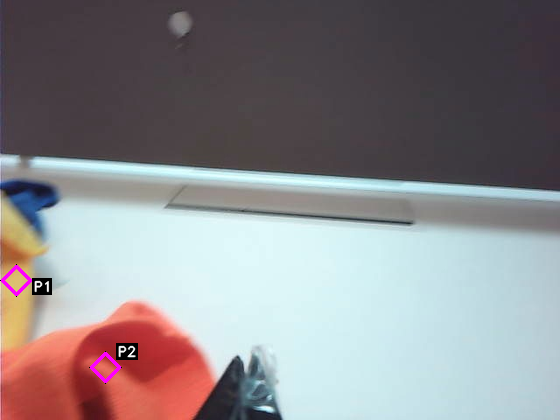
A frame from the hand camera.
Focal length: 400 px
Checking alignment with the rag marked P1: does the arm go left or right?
left
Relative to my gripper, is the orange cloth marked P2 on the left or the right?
left
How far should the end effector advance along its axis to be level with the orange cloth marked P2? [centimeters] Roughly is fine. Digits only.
10
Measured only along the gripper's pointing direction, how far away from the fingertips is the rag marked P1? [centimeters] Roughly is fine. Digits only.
21
